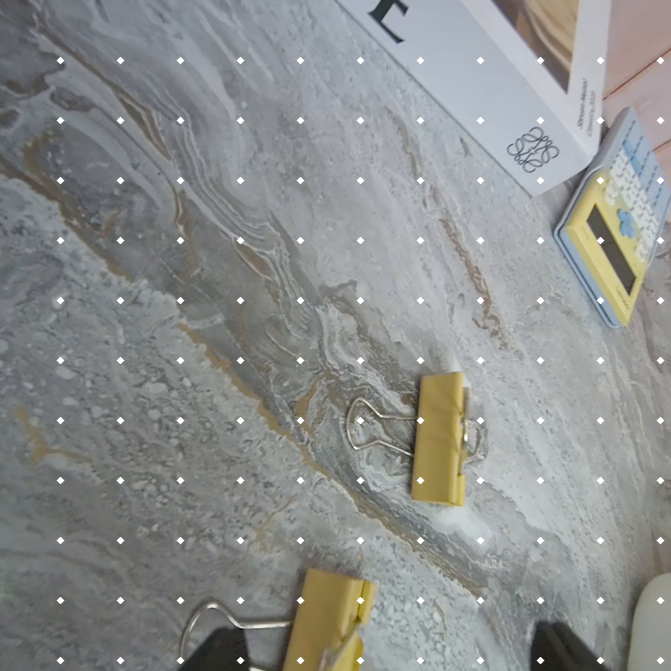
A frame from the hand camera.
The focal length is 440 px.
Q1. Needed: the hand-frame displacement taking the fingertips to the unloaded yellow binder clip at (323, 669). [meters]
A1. 0.020 m left / 0.041 m down / 0.020 m forward

